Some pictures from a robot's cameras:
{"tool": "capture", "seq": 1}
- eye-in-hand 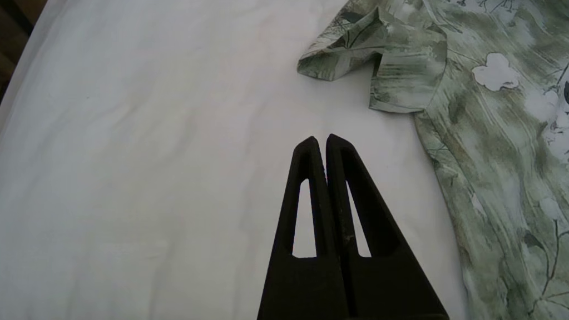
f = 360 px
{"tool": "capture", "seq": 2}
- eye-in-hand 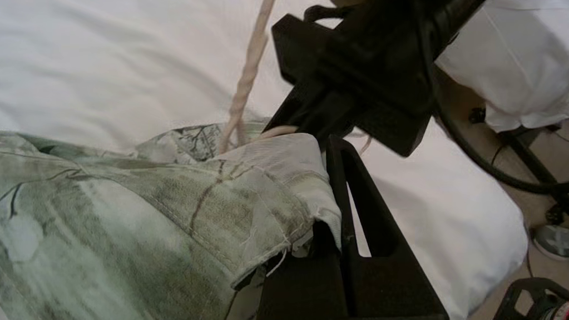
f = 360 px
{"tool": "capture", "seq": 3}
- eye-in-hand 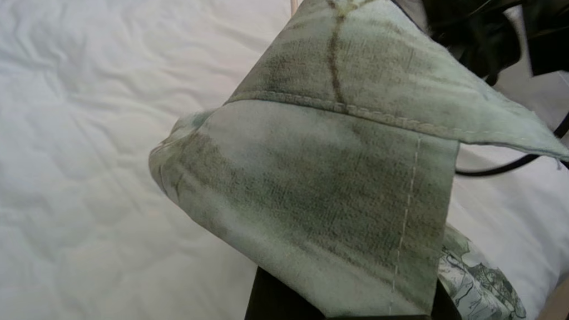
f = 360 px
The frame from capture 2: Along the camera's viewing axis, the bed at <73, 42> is 42.0 cm out.
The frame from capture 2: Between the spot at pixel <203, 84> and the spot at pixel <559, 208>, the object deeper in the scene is the spot at pixel <559, 208>.
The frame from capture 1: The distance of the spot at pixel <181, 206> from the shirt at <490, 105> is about 26.1 cm.
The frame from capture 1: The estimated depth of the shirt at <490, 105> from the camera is 28.7 cm.
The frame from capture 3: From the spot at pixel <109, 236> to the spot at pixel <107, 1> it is 38.6 cm.
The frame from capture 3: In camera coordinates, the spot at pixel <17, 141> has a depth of 42.6 cm.
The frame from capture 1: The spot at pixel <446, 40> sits 31.8 cm from the camera.
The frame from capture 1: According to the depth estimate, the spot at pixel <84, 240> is 28.1 cm from the camera.
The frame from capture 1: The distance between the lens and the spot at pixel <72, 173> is 31.1 cm.
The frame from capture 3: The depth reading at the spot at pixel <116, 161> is 42.7 cm.
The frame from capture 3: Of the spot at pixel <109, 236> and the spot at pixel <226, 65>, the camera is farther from the spot at pixel <226, 65>.
